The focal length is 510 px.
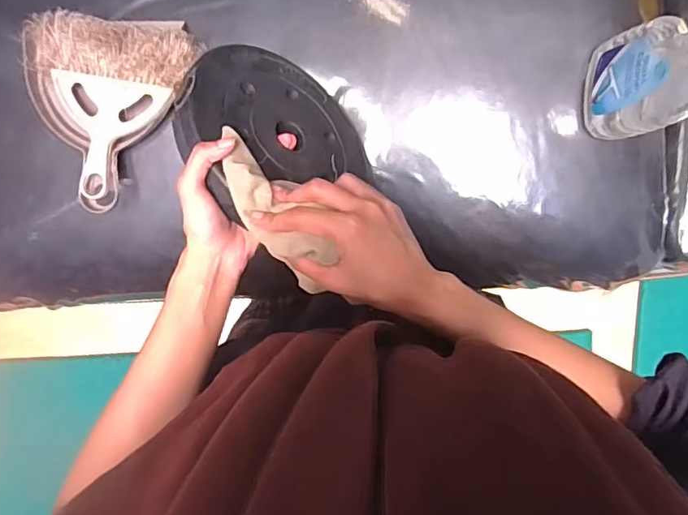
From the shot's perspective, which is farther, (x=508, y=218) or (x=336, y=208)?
(x=508, y=218)

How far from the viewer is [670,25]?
0.41 m

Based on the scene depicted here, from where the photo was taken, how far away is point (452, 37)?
0.49 meters

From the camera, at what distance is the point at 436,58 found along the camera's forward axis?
1.642 feet

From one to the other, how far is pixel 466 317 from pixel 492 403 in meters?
0.16

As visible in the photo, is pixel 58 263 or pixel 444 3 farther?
pixel 58 263

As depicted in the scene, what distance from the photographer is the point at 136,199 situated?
588mm

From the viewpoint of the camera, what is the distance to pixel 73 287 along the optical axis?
63.2cm

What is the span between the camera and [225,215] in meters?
0.40

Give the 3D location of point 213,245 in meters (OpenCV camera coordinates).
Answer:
(-0.098, -0.010, 0.397)

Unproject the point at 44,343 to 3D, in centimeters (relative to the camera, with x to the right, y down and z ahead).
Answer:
(-70.3, 20.0, 127.2)

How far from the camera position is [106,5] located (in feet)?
1.78

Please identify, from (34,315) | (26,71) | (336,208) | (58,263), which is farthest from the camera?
(34,315)

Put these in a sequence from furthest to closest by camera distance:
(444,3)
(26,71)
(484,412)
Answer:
(26,71)
(444,3)
(484,412)

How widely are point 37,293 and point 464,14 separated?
0.58m

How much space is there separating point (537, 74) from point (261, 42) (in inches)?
10.93

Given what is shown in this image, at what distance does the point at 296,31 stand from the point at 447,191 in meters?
0.22

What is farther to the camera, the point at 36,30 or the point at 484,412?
the point at 36,30

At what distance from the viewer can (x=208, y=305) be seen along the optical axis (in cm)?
39.8

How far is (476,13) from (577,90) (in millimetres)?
125

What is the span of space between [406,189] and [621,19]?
269 mm

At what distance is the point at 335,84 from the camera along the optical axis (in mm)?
512

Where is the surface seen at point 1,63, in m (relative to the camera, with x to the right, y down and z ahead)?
(-0.364, -0.209, 0.570)
